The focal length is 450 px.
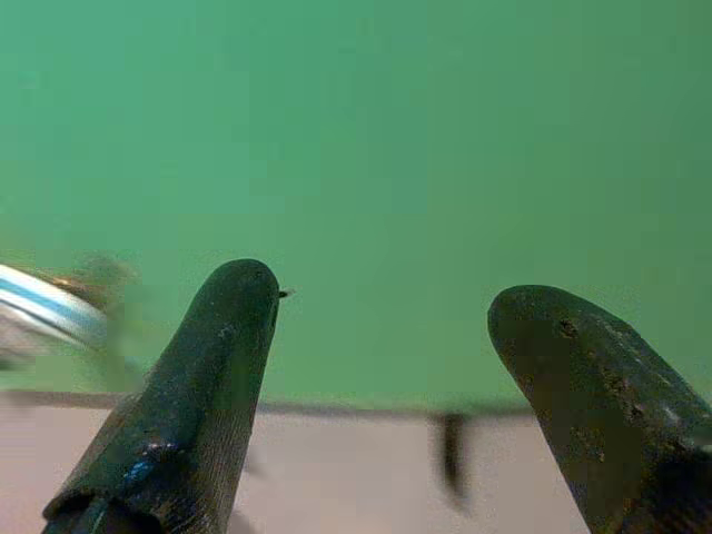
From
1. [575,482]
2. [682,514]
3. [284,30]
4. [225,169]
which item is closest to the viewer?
[682,514]

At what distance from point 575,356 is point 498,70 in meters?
0.13

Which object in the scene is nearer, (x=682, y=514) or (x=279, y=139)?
(x=682, y=514)

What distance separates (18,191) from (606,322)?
26.3 cm

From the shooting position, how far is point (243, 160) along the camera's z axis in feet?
0.67

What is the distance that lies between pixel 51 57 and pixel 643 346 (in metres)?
0.23

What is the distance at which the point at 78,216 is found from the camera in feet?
0.76

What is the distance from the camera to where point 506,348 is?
0.10 metres

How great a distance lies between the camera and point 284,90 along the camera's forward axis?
0.18m

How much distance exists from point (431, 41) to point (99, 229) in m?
0.19

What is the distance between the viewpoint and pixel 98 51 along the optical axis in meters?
0.18

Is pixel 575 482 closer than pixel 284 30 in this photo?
Yes

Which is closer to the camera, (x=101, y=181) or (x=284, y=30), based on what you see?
(x=284, y=30)

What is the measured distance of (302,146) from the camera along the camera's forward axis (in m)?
0.20

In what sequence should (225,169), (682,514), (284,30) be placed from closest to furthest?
(682,514)
(284,30)
(225,169)

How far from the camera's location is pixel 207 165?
208 millimetres

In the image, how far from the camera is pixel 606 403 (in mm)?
67

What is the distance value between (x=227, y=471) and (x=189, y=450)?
0.55 inches

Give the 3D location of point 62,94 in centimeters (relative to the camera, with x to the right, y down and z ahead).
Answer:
(-12.6, -7.2, 19.3)

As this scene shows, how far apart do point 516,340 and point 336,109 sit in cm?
13.0

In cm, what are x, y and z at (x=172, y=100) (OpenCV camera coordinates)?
(-7.7, -6.8, 19.1)

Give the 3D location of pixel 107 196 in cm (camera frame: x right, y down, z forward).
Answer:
(-12.3, -3.2, 22.3)

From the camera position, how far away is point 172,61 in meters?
0.18
